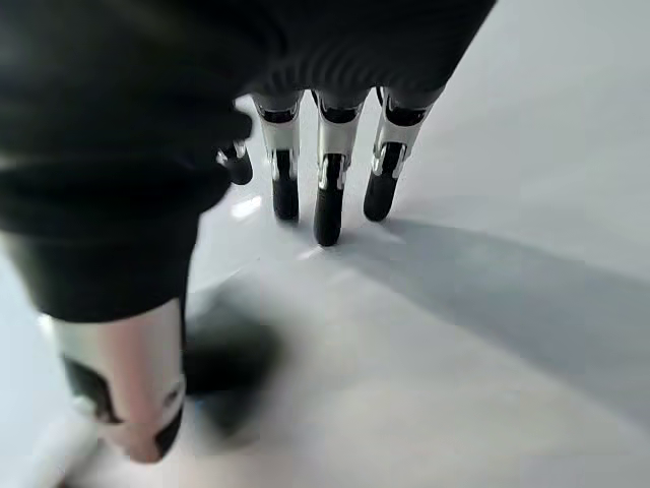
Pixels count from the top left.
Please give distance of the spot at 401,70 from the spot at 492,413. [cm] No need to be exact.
That's roughly 14 centimetres.
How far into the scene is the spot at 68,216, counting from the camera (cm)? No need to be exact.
Maybe 5 centimetres.
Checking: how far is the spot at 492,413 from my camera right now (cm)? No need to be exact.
Roughly 14 centimetres from the viewpoint.
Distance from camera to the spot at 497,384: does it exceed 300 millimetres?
No
